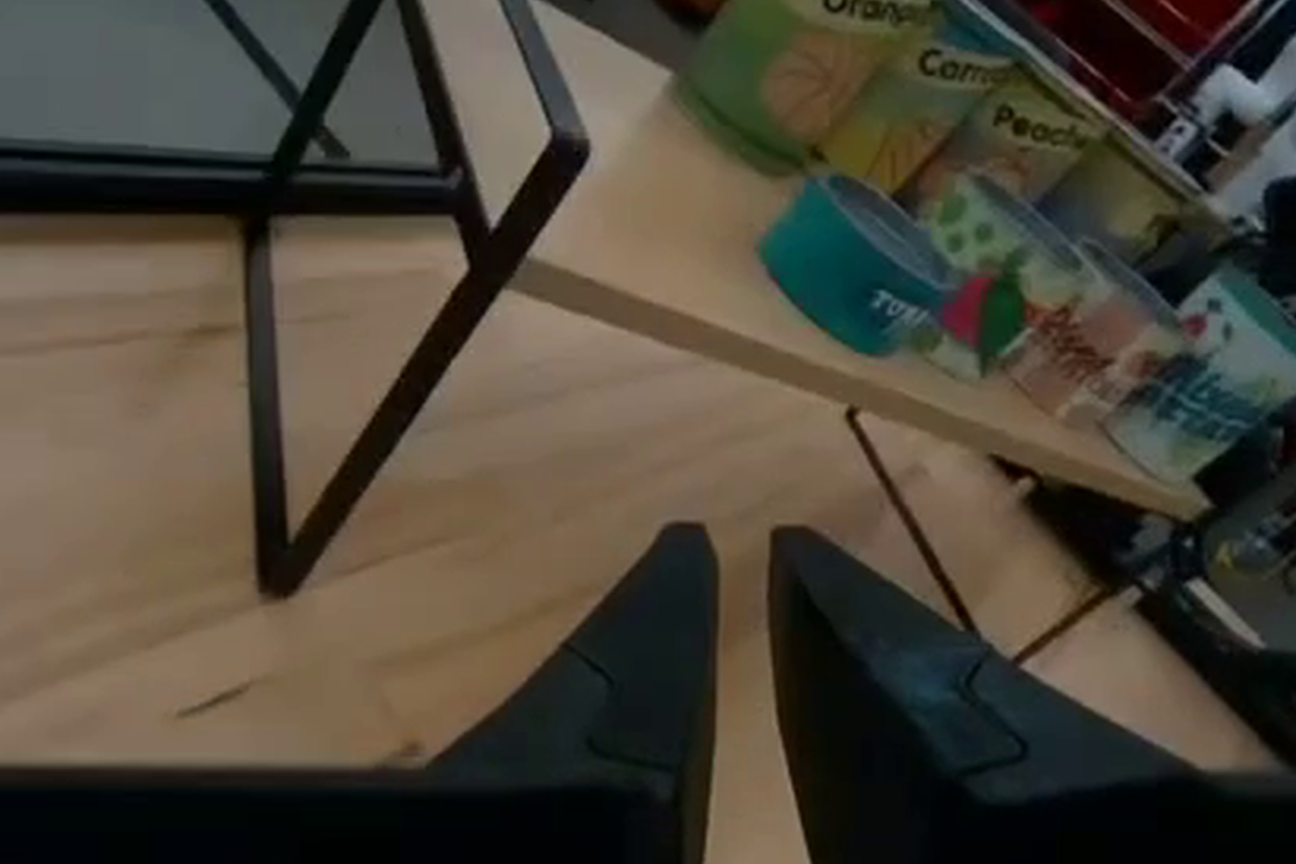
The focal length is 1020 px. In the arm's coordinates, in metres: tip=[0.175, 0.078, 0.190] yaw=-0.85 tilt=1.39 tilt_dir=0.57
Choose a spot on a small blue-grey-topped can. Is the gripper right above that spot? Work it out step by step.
Small blue-grey-topped can: pixel (859, 266)
Where the gripper would land: below the image
Gap right in the image ≈ 0.088 m
Gap up in the image ≈ 0.222 m
Image right, in the arm's axes = (cos(yaw), sin(yaw)) = (cos(-0.85), sin(-0.85)) = (0.660, -0.751)
Image up, in the arm's axes = (-sin(yaw), cos(yaw)) = (0.751, 0.660)
Move = gap right × image right + gap up × image up = 0.088 × (0.660, -0.751) + 0.222 × (0.751, 0.660) = (0.225, 0.080) m
Goal = tip + move = (0.175, 0.078) + (0.225, 0.080) = (0.400, 0.158) m
Length of the move = √(0.225² + 0.080²) = 0.239 m
Lined up (within 0.02 m)? 0.239 ≥ 0.02, so no
